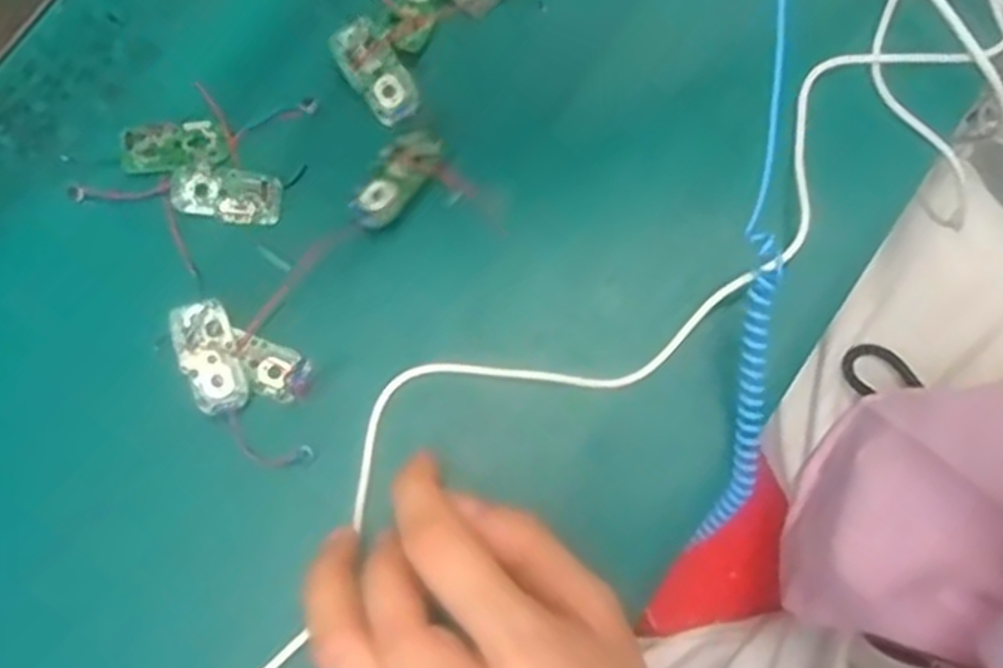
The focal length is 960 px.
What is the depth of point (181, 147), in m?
0.340
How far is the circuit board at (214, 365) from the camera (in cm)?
32.5
